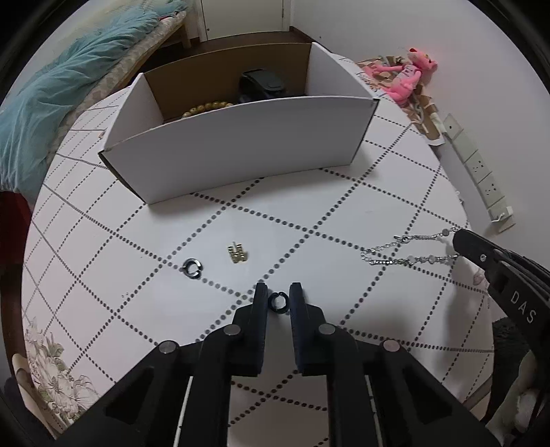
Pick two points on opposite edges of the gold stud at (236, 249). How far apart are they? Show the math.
Real size ≈ 1.5 cm
Edge pixels: (233, 241), (242, 261)
Size in the image = √((242 − 233)² + (261 − 241)²) = 22 px
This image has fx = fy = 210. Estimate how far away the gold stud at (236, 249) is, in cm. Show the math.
Distance from the camera = focal length × real size ÷ size in the image = 210 × 1.5 ÷ 22 = 14.3 cm
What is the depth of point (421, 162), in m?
0.18
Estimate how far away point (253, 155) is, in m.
0.14
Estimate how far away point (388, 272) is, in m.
0.14
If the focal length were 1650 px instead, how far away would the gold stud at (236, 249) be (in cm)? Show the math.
Distance from the camera = focal length × real size ÷ size in the image = 1650 × 1.5 ÷ 22 = 112.5 cm
